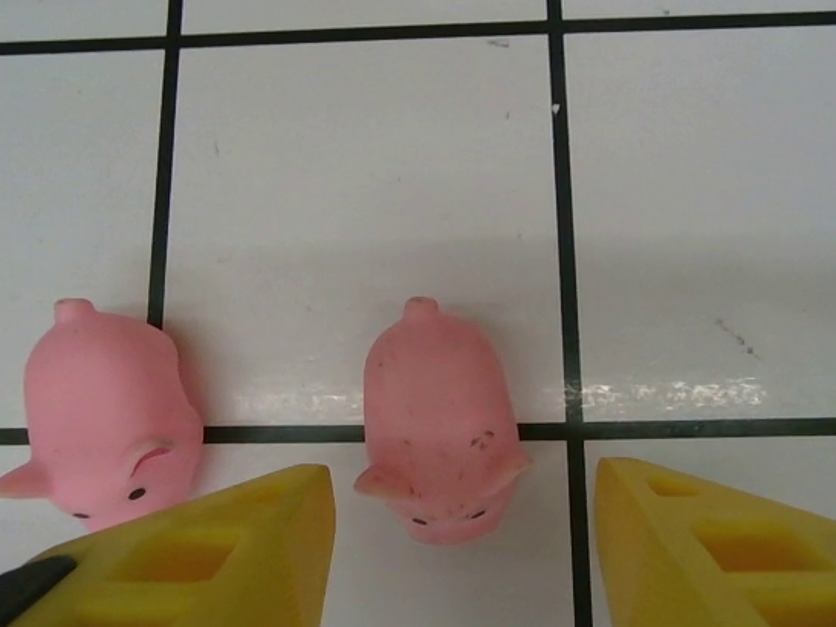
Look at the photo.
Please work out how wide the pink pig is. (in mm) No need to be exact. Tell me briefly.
Probably around 31 millimeters.
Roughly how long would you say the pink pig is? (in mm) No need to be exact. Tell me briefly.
Best guess, 45 millimeters.
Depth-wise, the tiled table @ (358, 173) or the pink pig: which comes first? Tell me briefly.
Going with the pink pig.
